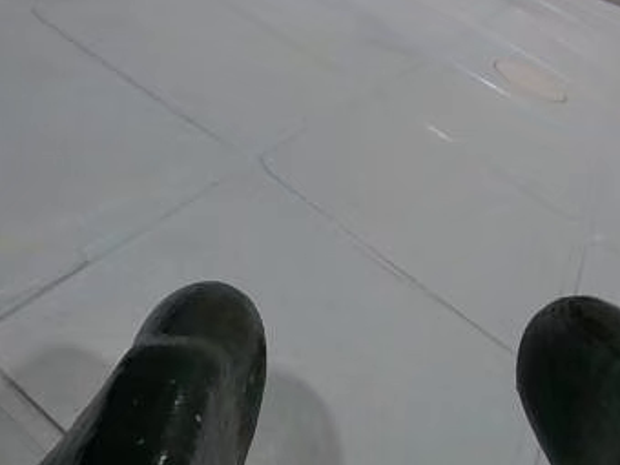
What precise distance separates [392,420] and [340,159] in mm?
118

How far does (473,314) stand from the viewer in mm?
198

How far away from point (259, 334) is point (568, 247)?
17.8 cm

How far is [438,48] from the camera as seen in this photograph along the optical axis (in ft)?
1.370

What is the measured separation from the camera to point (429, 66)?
384mm

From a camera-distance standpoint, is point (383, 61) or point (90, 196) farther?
point (383, 61)

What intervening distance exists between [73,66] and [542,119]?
9.46 inches

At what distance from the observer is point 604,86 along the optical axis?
0.498m

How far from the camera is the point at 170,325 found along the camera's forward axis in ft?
0.301

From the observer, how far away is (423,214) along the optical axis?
238 mm

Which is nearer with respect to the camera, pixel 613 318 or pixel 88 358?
pixel 613 318

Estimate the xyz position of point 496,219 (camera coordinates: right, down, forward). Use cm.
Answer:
(6.6, -0.4, 25.5)

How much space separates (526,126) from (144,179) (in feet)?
0.723

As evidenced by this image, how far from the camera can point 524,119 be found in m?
0.367

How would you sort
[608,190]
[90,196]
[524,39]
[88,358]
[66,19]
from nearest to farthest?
[88,358] → [90,196] → [66,19] → [608,190] → [524,39]

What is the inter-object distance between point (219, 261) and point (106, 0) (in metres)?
0.166

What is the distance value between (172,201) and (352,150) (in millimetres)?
87

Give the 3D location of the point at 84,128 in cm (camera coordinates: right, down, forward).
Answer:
(-6.2, -2.9, 21.1)

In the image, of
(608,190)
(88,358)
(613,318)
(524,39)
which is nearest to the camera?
(613,318)

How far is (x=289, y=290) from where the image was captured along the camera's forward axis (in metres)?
0.178

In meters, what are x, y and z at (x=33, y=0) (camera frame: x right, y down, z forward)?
(-0.099, -0.083, 0.273)

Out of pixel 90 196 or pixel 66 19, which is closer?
pixel 90 196

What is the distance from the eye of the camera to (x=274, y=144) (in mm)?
242
